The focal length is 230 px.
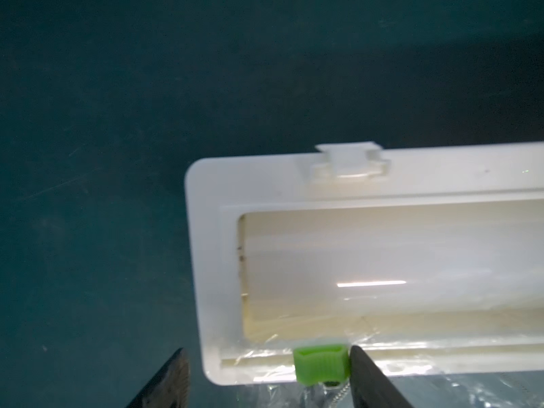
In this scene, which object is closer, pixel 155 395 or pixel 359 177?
pixel 155 395

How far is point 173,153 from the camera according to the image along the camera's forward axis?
16.0 cm

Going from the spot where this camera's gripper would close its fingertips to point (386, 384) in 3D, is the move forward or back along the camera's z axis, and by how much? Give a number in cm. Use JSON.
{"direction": "back", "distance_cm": 2.4}

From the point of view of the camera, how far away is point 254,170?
9.0 cm

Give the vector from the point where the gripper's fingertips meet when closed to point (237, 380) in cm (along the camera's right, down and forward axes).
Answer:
(-1.5, 2.5, 1.3)

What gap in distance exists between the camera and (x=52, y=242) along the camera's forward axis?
0.554ft

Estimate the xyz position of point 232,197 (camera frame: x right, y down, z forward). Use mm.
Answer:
(-16, -2, 92)

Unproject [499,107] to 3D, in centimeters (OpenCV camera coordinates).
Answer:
(14.9, -5.9, 15.5)

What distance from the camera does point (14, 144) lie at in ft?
0.526

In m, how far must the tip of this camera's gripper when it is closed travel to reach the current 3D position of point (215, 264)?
0.038

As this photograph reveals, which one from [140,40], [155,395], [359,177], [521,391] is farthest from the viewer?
[521,391]

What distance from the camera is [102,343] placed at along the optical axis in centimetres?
17.9

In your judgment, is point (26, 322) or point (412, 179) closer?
point (412, 179)

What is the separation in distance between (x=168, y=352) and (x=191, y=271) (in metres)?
0.069

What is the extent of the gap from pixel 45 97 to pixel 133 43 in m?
0.071

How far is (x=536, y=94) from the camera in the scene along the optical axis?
0.155 metres

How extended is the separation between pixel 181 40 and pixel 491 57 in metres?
0.199

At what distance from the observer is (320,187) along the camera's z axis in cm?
9.2

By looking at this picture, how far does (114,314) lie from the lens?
17.6cm

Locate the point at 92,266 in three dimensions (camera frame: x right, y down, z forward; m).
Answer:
(-0.139, 0.045, 0.171)

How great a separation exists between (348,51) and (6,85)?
0.230m

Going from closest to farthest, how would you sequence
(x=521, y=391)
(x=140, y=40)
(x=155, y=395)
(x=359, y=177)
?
(x=155, y=395)
(x=359, y=177)
(x=140, y=40)
(x=521, y=391)

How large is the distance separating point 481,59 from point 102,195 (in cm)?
27.0

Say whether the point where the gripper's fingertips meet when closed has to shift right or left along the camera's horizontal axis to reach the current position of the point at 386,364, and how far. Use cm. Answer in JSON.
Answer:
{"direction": "right", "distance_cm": 6.1}

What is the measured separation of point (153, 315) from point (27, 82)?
0.579 ft

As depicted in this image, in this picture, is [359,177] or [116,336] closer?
[359,177]

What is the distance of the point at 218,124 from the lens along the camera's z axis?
15.8 cm
